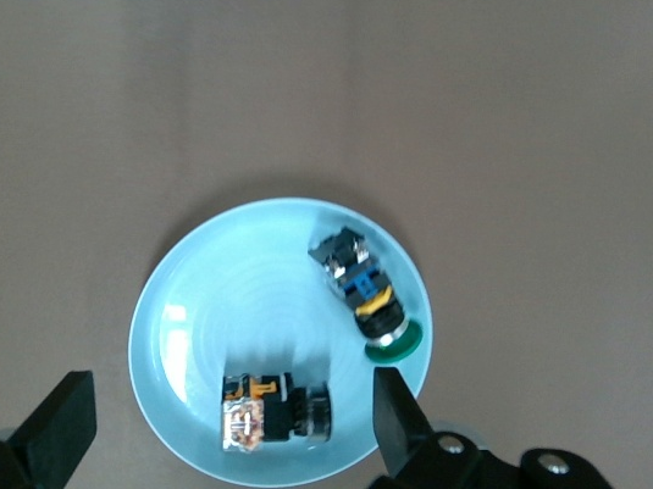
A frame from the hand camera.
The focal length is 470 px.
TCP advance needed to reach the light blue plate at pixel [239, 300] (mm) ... 129
